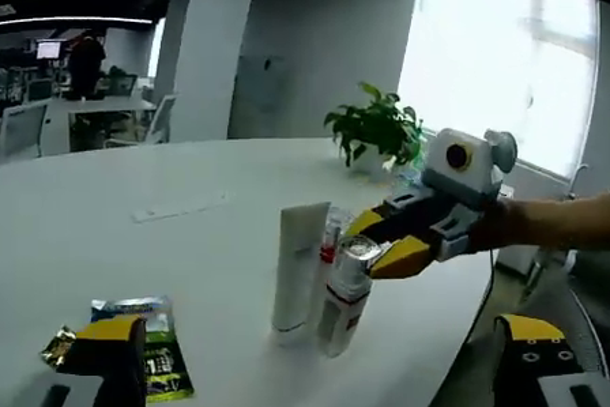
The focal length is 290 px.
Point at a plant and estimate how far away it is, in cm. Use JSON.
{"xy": [380, 125], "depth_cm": 105.7}
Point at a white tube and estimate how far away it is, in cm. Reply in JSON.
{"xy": [302, 223], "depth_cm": 26.4}
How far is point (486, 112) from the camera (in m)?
2.095
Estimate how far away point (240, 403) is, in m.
0.225
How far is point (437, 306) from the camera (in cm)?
43.0
